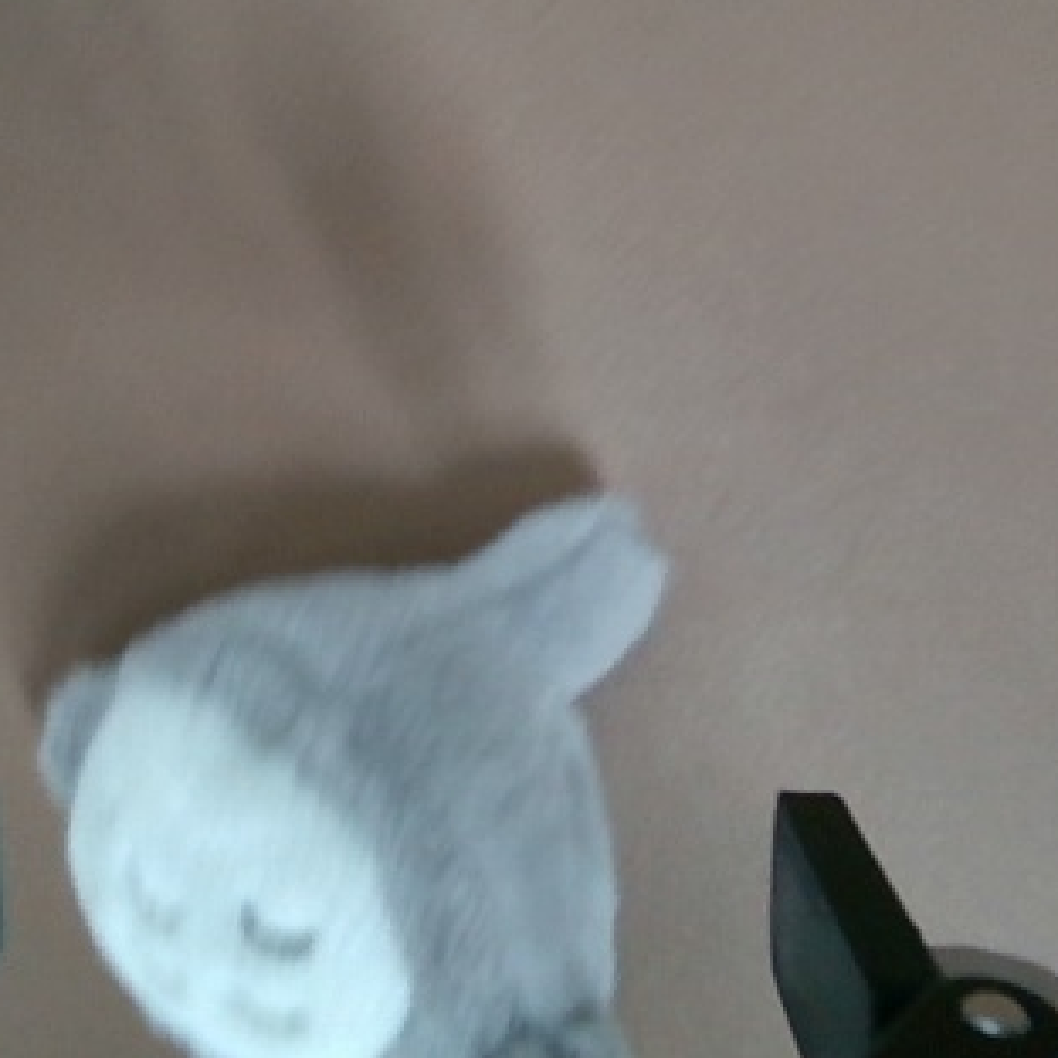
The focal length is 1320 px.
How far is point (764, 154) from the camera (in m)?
0.229
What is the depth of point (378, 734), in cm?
18.9
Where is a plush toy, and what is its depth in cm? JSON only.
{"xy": [350, 883], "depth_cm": 17.9}
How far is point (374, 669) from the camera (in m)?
0.197
